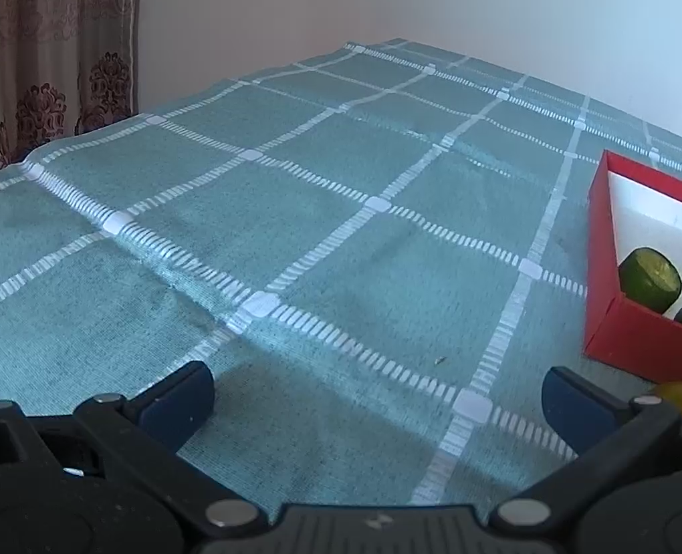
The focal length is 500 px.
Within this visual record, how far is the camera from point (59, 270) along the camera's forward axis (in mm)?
195

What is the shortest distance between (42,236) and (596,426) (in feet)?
0.78

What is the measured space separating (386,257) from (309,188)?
0.07m

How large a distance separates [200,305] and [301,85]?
291 millimetres

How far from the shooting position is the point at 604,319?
18.3 cm

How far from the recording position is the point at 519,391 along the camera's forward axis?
7.08 inches

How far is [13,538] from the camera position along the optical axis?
49mm

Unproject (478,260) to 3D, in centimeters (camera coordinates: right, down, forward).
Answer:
(6.9, -0.8, 24.6)

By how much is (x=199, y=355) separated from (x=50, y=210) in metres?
0.13

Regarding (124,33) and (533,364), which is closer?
(533,364)

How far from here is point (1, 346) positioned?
0.16 m

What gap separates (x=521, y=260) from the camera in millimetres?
252

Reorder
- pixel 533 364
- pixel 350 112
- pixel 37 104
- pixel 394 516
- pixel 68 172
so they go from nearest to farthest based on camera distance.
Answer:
pixel 394 516, pixel 533 364, pixel 68 172, pixel 350 112, pixel 37 104

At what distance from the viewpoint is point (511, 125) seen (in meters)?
0.42

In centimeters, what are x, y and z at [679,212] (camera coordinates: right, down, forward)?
(24.7, -4.5, 30.2)

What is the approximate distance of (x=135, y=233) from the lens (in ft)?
0.73

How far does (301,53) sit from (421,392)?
835 mm

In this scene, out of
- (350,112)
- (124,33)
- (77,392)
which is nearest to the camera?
(77,392)

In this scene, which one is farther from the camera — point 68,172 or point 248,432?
point 68,172

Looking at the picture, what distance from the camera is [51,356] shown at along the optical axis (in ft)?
0.53

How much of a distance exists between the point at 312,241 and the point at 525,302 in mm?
106

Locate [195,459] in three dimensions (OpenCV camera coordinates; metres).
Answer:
(-0.045, 0.055, 0.140)

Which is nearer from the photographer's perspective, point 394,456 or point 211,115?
point 394,456
